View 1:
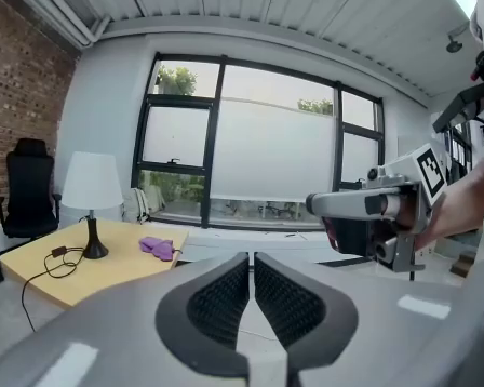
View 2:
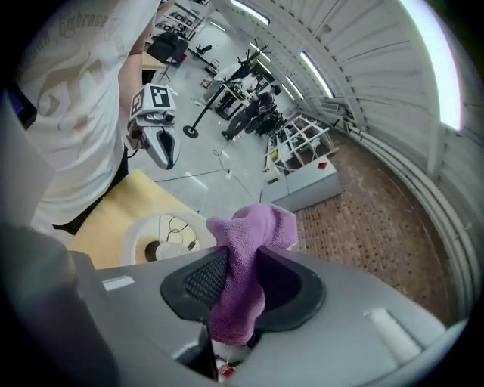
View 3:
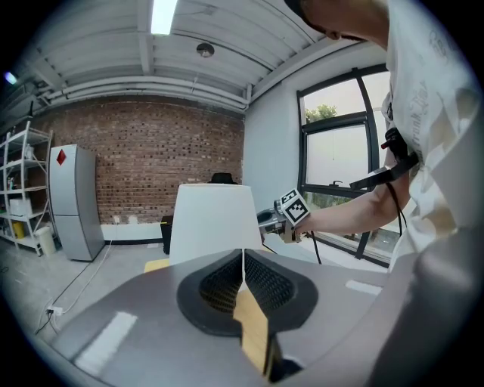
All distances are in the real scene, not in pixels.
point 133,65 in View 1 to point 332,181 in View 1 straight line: 2.87 metres.
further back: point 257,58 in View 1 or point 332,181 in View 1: Point 332,181 in View 1.
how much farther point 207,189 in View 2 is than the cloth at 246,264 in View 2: 1.46 metres.
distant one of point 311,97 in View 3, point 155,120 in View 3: Point 155,120 in View 3.
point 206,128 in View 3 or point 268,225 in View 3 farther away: Point 206,128 in View 3.
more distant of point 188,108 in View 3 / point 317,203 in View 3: Point 188,108 in View 3.
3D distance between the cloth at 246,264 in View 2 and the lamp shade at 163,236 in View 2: 0.47 metres.
